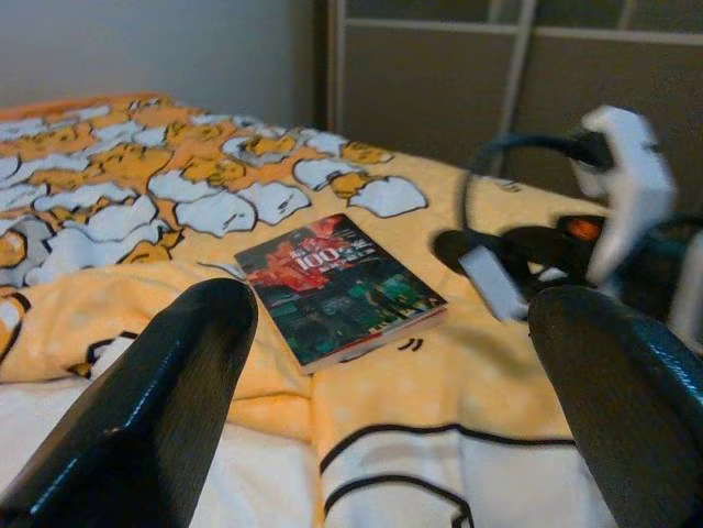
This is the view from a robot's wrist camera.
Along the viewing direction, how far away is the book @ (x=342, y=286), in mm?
419 millimeters

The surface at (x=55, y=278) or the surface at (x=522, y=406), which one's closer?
the surface at (x=522, y=406)

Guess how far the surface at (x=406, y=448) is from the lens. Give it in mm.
282 millimeters

